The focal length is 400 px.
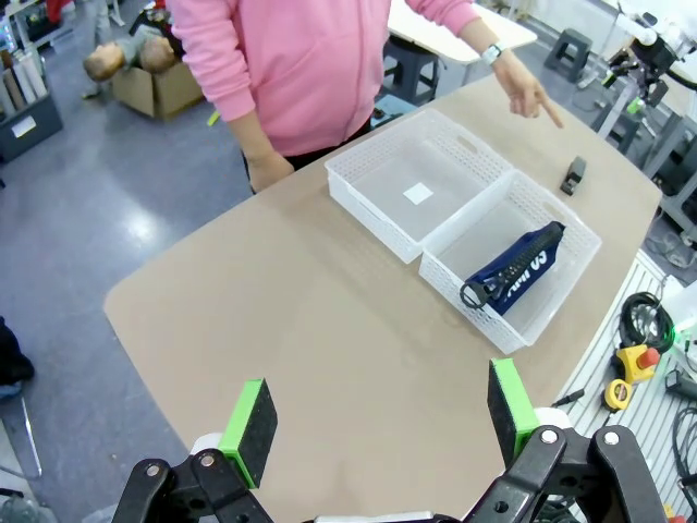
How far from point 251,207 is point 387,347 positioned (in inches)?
13.07

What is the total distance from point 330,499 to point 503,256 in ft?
1.450

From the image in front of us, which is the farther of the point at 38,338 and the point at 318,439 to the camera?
the point at 38,338

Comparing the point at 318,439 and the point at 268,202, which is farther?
the point at 268,202

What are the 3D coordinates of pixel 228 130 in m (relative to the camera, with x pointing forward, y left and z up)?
(2.083, 0.693, 0.784)

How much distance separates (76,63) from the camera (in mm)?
2529

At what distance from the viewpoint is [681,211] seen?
187.6 centimetres

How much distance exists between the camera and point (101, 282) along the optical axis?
5.032 ft

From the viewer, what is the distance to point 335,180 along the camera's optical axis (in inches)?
24.98

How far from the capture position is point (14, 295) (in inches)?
56.31

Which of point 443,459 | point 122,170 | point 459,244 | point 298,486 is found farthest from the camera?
point 122,170

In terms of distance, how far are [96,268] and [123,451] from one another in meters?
0.843

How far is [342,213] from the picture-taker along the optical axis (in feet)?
2.232

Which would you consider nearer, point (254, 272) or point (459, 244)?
point (254, 272)

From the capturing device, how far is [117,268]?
1575 millimetres

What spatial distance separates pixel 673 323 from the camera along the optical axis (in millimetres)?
734

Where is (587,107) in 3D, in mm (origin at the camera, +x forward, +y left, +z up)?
(2669, -1961, 1329)

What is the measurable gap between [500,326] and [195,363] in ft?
1.424

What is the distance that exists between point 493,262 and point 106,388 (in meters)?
1.461

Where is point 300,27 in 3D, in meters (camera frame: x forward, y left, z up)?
(0.573, 0.084, 0.401)

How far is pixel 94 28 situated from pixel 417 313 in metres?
2.924

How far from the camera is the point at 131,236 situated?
1667 mm

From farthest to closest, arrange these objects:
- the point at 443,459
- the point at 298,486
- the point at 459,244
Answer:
the point at 459,244 → the point at 443,459 → the point at 298,486
